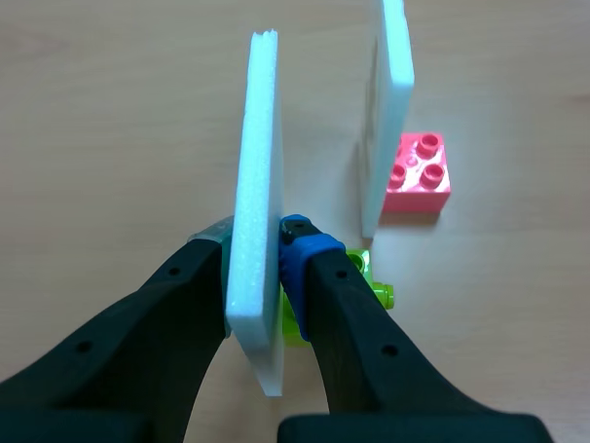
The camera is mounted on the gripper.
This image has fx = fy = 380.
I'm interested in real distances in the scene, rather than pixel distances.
**Question:** Straight-line distance, the spot at pixel [542, 326] to the spot at pixel [563, 351]?
**Answer:** ~1.2 centimeters.

**Question:** How far is the spot at pixel [542, 326] from where the picture was taken?
**Answer:** ~15.5 centimeters.

**Question:** I'd like to know which is nearer the camera: the spot at pixel [130, 431] or the spot at pixel [563, 351].
**Answer:** The spot at pixel [130, 431].

**Question:** Depth to the spot at pixel [345, 79], please.
**Answer:** ~22.2 centimeters.

